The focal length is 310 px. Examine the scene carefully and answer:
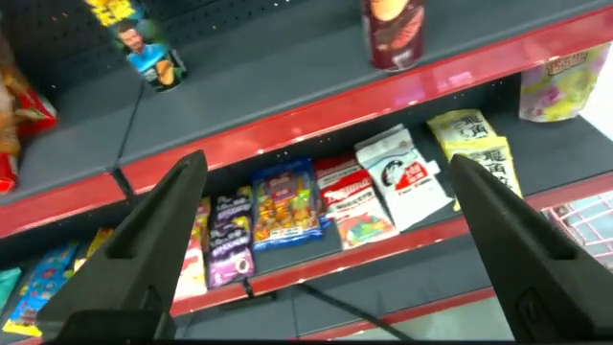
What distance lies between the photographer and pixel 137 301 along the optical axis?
74 mm

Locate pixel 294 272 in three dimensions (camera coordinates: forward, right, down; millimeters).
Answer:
(726, -26, 217)

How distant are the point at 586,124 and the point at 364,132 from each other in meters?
0.520

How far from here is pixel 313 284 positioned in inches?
42.44

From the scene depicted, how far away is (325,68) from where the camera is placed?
41.9 centimetres

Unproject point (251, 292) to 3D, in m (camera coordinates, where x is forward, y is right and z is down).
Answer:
(0.747, -0.128, 0.271)

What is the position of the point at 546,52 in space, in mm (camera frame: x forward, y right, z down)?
(372, 285, -150)

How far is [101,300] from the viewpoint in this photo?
2.65 inches

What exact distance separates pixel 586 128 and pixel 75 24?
3.602 ft

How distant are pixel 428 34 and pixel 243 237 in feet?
1.952

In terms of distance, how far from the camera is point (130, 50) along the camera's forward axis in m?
0.451

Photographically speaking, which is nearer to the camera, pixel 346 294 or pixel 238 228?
pixel 238 228

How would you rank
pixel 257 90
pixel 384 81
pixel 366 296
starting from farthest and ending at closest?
pixel 366 296, pixel 257 90, pixel 384 81

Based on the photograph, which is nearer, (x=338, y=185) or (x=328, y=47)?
(x=328, y=47)

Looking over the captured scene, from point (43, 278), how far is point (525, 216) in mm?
1156

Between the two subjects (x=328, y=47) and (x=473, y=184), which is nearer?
(x=473, y=184)

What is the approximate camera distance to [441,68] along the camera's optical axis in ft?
1.214

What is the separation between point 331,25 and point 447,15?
0.169 metres

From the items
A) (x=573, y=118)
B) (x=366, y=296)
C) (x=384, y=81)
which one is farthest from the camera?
(x=366, y=296)

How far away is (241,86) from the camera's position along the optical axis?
449mm

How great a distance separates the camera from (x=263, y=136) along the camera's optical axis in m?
0.393

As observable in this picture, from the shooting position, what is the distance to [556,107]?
73.9 centimetres

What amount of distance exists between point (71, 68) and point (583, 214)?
1475 millimetres
